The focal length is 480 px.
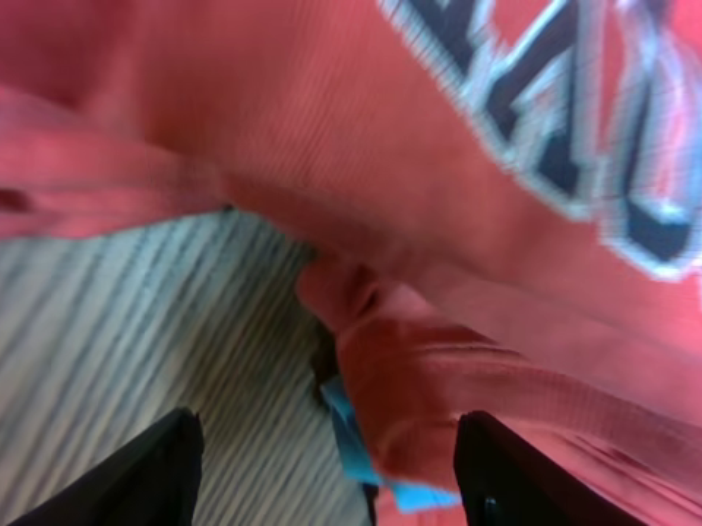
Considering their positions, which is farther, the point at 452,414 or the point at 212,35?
the point at 452,414

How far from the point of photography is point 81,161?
0.085 meters

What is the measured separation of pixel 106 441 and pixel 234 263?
59mm

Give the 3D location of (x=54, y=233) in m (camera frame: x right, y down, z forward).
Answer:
(-0.065, -0.007, 0.101)

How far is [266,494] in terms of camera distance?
0.426 feet

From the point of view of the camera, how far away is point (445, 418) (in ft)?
0.360

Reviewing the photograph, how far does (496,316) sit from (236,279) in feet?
0.207

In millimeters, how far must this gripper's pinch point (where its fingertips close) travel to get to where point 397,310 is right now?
35

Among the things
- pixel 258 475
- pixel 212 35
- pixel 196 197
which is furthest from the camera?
pixel 258 475

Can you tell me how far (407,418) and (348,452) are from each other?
0.021 m

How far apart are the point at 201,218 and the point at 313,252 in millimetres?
30

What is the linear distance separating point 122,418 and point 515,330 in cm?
10.0

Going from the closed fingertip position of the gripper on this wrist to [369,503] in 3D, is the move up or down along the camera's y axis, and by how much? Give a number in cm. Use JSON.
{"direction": "down", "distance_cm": 3.4}

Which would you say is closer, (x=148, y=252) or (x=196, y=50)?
(x=196, y=50)

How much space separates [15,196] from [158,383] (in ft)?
0.188

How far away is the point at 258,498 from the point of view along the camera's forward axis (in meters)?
0.130

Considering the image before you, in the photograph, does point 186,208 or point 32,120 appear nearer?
point 32,120

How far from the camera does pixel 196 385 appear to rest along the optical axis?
4.83 inches

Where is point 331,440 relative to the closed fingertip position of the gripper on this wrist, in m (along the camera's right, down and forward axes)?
(-0.001, 0.014, 0.036)

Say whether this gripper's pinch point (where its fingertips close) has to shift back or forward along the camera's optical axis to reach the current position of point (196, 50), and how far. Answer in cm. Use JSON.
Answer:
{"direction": "back", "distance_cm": 3.1}

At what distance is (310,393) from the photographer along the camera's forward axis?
5.03 inches

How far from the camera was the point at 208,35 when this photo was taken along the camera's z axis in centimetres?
6.4

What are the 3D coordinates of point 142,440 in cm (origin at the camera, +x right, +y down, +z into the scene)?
(-3.4, 2.9, 7.5)

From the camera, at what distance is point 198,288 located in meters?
0.119

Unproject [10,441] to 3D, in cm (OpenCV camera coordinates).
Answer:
(-8.9, 4.7, 11.8)

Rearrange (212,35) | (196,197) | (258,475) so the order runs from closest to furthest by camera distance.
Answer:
(212,35)
(196,197)
(258,475)

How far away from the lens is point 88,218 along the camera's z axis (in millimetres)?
100
